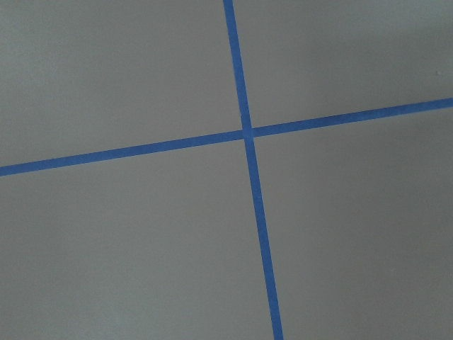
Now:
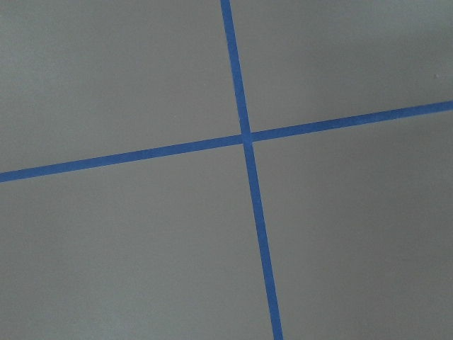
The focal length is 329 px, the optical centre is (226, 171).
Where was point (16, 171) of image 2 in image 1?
[16, 165]
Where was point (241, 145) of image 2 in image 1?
[242, 140]
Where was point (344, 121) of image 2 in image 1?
[345, 117]
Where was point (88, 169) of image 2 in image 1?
[89, 164]
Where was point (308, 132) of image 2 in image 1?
[310, 128]
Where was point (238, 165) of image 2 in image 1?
[239, 160]
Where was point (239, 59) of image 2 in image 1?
[241, 54]
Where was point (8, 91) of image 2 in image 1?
[8, 85]
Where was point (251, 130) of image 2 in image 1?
[252, 126]
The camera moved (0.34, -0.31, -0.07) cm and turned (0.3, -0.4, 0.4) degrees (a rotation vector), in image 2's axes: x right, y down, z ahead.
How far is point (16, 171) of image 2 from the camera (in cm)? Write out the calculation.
In image 1: (16, 165)
Lens distortion: small
With the camera's turn undone = (16, 165) rotated by (-0.3, 0.4, -0.4) degrees = (19, 168)
Parallax in x = 19 - 16 = 3 px, too small to triangulate
Estimated depth ≈ 35.8 cm
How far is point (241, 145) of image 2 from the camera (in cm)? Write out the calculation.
In image 1: (242, 140)
Lens distortion: small
With the camera's turn undone = (242, 140) rotated by (-0.3, 0.4, -0.4) degrees = (244, 142)
Parallax in x = 244 - 241 = 3 px, too small to triangulate
Estimated depth ≈ 35.1 cm
